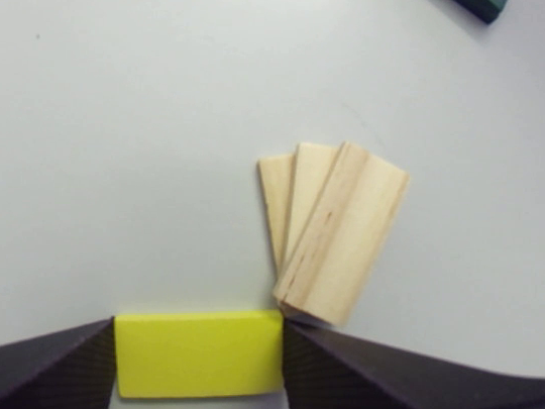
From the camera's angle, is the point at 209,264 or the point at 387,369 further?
the point at 209,264

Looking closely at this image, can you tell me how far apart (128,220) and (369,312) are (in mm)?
68

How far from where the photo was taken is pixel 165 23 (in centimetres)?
11.2

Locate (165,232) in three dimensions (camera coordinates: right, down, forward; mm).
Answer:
(-27, 7, 112)

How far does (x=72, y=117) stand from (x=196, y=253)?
0.047 metres

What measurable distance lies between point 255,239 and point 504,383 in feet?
0.224

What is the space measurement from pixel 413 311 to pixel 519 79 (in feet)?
0.263

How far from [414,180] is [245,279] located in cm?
5.3

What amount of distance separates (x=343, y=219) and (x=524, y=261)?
0.227 feet

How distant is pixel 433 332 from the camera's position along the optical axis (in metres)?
0.123

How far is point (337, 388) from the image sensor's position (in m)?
0.093

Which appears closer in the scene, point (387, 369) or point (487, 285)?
point (387, 369)

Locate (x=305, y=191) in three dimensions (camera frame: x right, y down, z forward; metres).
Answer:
(0.008, -0.003, 0.108)

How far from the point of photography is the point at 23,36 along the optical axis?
0.106m

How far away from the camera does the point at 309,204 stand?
10.8 cm

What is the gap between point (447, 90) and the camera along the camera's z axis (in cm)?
12.4

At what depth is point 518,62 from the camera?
129 mm

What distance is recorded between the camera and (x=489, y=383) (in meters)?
0.073

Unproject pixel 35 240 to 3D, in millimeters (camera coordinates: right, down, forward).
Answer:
(-60, 9, 106)

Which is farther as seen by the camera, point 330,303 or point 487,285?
point 487,285

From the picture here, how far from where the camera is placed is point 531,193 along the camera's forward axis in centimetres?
12.9
